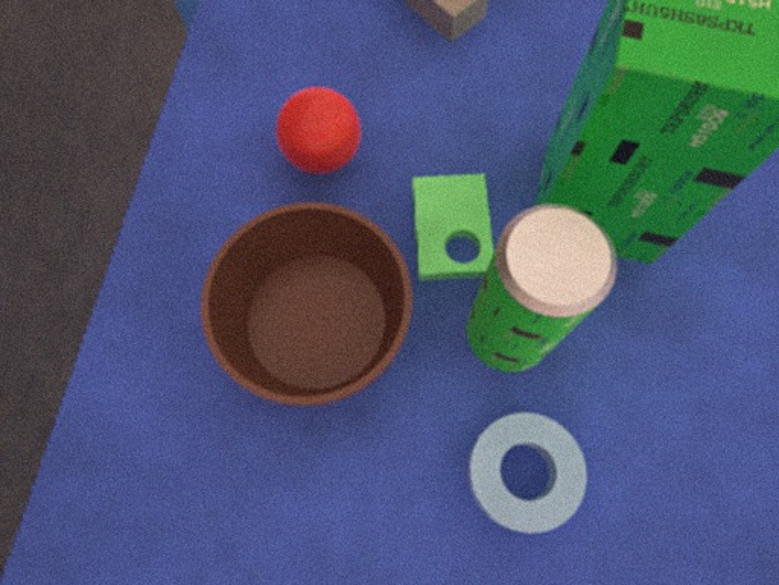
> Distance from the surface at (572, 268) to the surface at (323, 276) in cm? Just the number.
18.6
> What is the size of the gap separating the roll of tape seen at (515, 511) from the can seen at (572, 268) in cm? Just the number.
2.7
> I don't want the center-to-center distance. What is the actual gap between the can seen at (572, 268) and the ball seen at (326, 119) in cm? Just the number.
12.3
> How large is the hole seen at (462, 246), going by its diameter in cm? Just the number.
2.3
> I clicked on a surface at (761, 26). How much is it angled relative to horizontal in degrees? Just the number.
0
